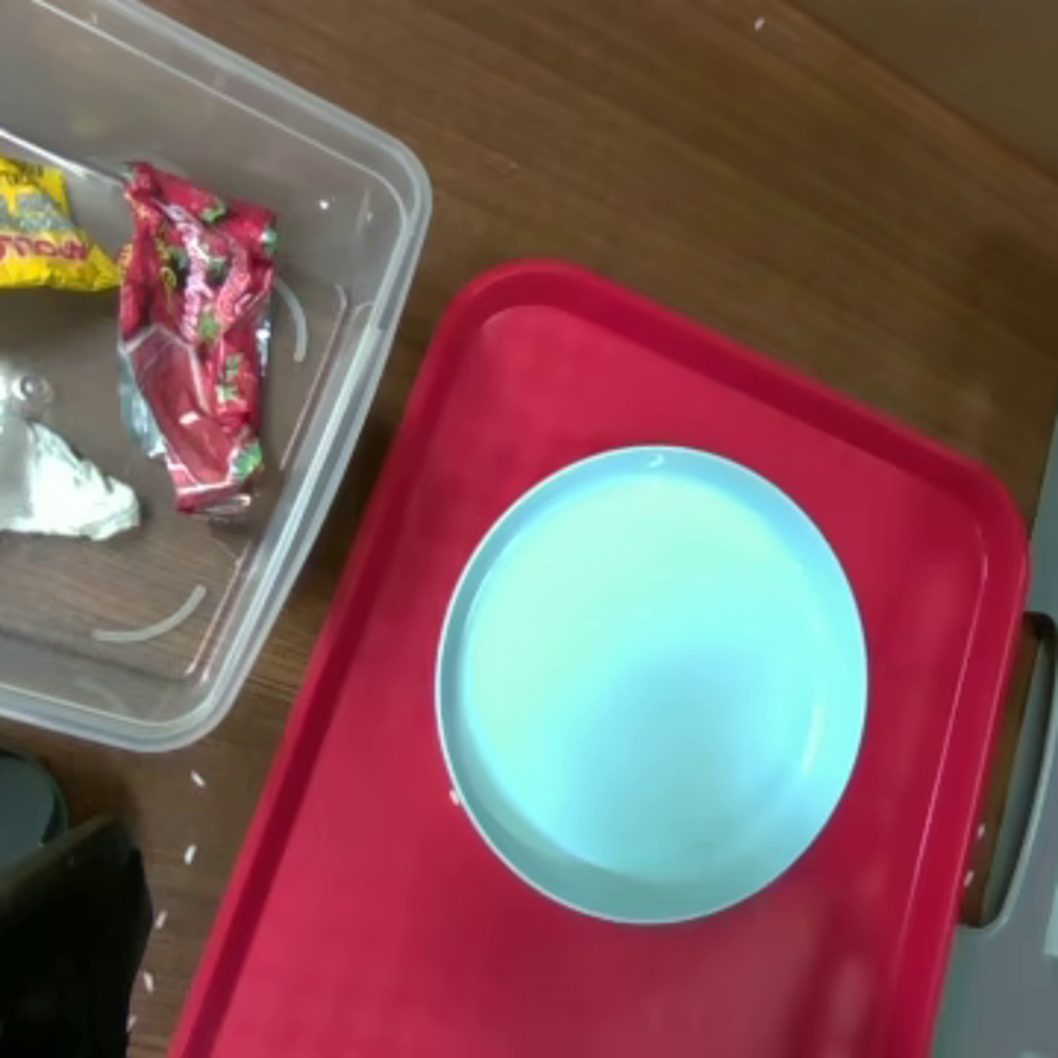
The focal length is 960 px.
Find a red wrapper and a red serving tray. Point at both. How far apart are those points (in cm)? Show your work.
Red wrapper: pixel (198, 254), depth ≈ 32.9 cm
Red serving tray: pixel (389, 953), depth ≈ 34.4 cm
Gap in the image plane ≈ 25.7 cm
Depth gap = 34.4 - 32.9 = 1.5 cm
Distance = √(gap in the image plane² + depth gap²) = √(25.7² + 1.5²) = 25.7 cm
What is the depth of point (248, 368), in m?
0.336
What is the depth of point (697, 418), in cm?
41.6
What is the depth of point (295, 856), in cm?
33.6
